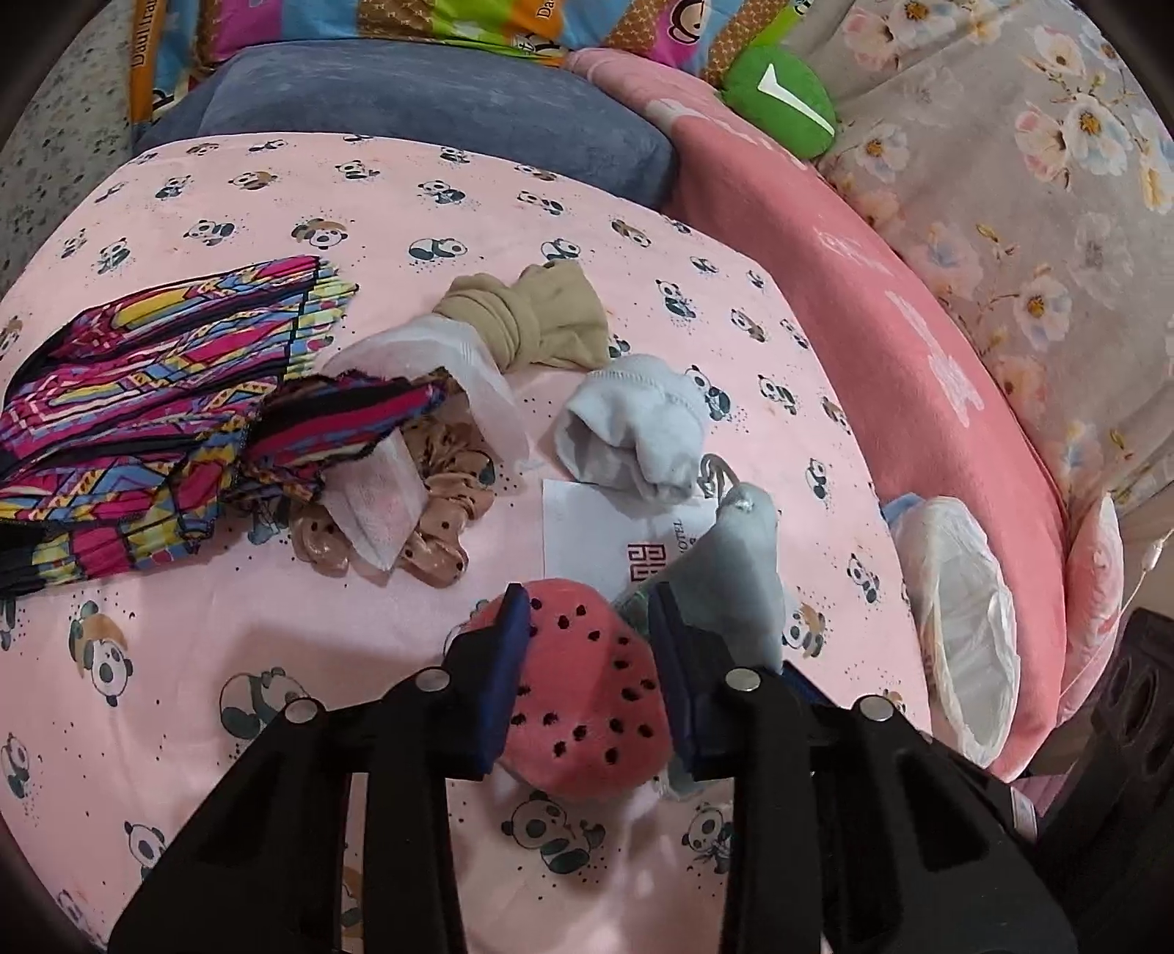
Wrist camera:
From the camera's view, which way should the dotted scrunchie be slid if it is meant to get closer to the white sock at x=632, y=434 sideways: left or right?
right
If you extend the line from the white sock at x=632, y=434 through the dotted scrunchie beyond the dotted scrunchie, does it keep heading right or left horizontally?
left
